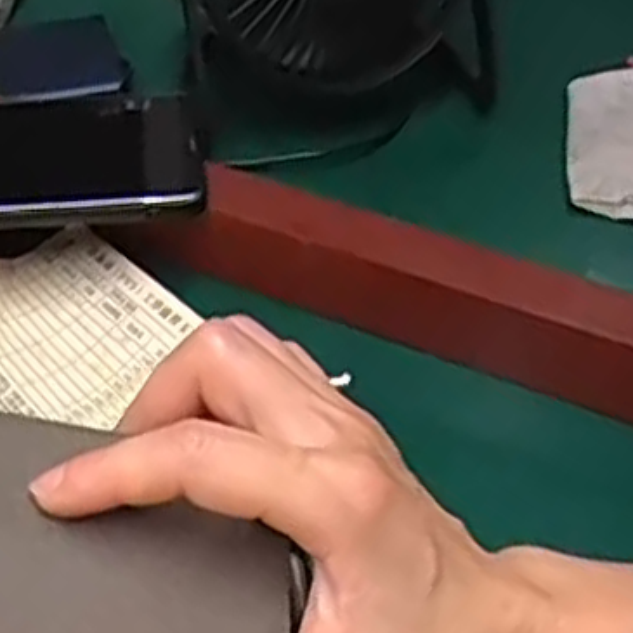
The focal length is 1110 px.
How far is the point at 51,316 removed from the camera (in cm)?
43.4

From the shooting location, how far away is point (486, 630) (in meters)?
0.27

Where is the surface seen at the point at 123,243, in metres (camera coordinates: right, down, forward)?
(-0.080, -0.030, 0.456)

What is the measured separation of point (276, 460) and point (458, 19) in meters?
0.35

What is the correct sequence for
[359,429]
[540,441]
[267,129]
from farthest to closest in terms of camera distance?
[267,129] > [540,441] > [359,429]

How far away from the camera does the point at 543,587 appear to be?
0.957ft

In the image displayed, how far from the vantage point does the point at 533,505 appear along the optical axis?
0.41 m

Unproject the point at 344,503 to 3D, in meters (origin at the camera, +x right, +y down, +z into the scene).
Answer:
(0.006, 0.042, 0.250)

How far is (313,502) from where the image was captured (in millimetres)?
250

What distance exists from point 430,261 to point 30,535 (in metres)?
0.20

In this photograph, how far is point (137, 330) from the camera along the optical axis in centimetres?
42.2

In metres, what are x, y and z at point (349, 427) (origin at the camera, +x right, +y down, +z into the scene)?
(0.008, 0.027, 0.271)

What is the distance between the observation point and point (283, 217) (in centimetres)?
42.5

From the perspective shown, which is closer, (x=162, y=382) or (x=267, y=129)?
(x=162, y=382)

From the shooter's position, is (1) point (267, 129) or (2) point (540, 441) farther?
(1) point (267, 129)

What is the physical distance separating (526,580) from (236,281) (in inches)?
7.76

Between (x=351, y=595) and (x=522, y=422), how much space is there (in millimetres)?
180

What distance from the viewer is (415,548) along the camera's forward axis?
0.26m

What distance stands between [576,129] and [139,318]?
22.7 cm

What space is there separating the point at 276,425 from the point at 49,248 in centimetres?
22.4

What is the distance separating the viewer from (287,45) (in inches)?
19.79

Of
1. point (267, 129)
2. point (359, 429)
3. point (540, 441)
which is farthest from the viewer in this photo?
point (267, 129)
